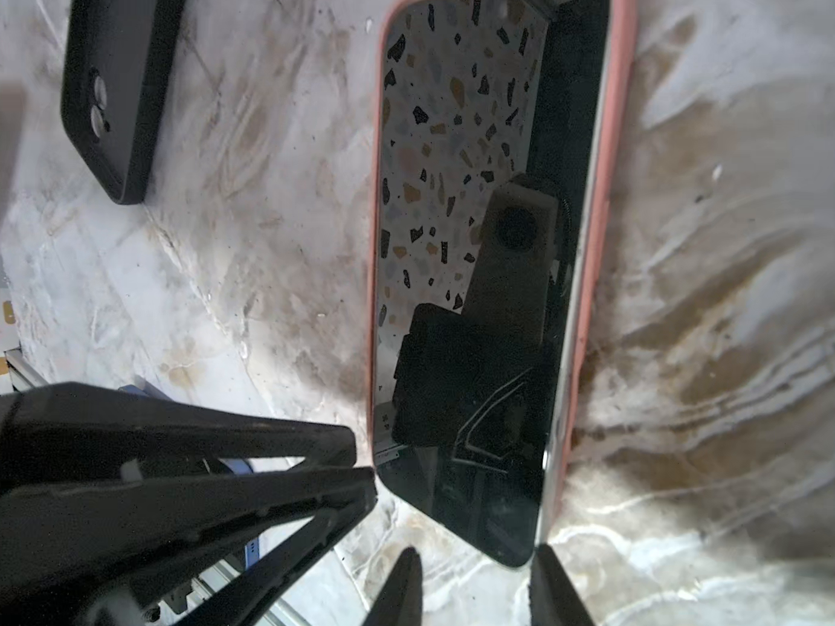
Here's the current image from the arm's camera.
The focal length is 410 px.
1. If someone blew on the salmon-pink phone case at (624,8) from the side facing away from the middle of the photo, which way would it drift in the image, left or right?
left
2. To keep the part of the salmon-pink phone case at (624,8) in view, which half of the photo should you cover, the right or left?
left
